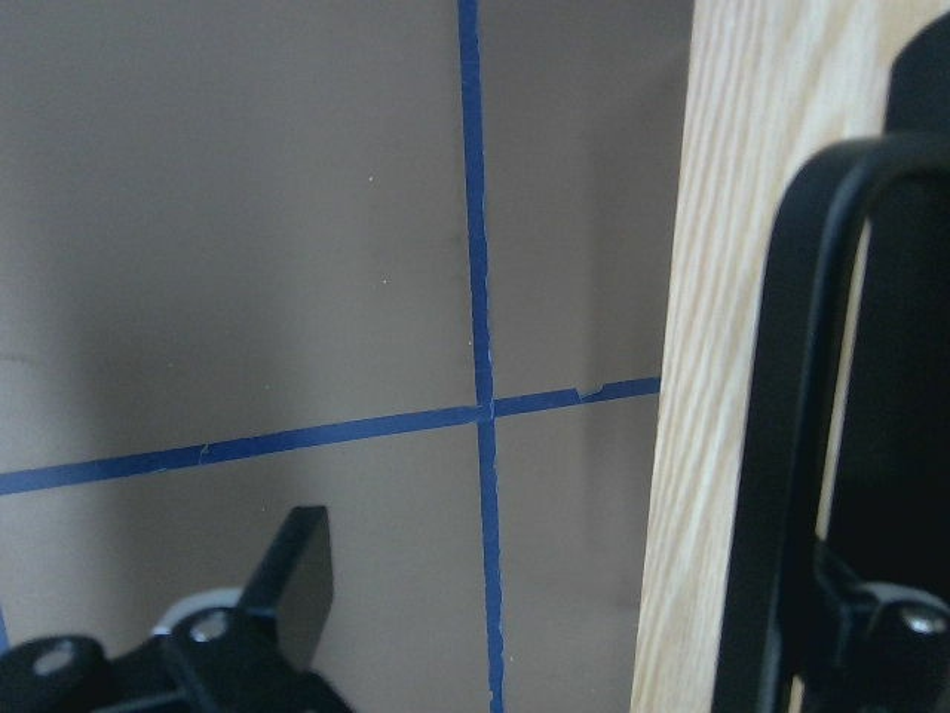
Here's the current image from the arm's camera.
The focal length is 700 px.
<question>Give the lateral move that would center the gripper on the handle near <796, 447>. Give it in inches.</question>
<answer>right 1.6 in</answer>
